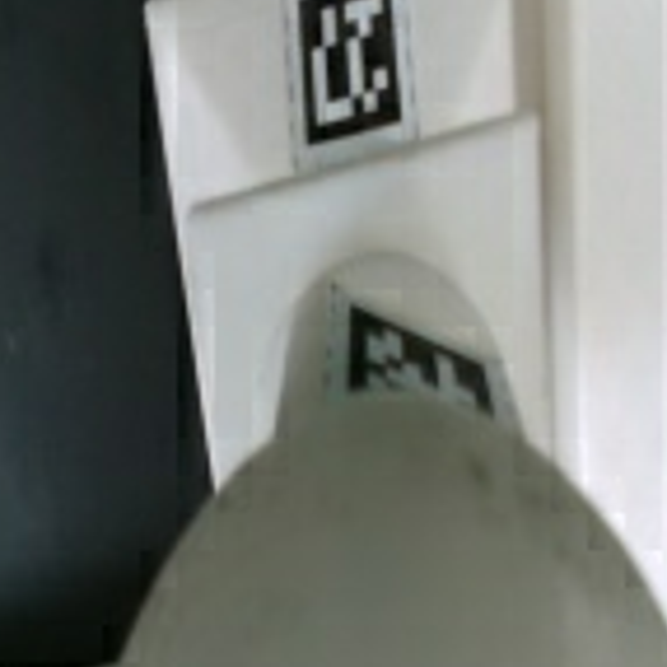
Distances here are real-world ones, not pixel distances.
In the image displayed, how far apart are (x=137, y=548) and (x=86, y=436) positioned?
2.2 cm

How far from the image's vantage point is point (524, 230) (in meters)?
0.12

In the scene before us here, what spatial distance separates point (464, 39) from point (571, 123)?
25 mm

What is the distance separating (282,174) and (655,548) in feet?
0.33

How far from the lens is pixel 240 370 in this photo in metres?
0.12

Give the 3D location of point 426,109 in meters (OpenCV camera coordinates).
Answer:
(0.020, -0.027, 0.161)

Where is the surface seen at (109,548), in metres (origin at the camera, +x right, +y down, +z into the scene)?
(-0.062, 0.033, 0.202)

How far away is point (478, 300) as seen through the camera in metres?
0.12

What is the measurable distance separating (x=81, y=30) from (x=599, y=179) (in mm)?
119

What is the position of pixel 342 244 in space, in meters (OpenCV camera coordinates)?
(0.002, -0.008, 0.120)

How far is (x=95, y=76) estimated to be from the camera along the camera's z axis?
17.8 cm

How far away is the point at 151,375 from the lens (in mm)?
192

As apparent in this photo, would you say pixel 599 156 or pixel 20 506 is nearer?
pixel 599 156

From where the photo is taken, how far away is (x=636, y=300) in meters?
0.16

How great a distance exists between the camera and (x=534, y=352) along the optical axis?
0.13 m

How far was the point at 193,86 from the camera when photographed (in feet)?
0.54

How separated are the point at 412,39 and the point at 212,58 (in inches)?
1.73

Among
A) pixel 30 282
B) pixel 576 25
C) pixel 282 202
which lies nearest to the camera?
pixel 282 202

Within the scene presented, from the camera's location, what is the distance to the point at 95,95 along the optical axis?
0.587 feet

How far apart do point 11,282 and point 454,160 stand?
12.2 centimetres

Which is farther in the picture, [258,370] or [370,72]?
[370,72]

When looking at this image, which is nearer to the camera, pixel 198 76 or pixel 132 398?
pixel 198 76

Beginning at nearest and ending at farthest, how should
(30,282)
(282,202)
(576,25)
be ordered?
(282,202)
(576,25)
(30,282)
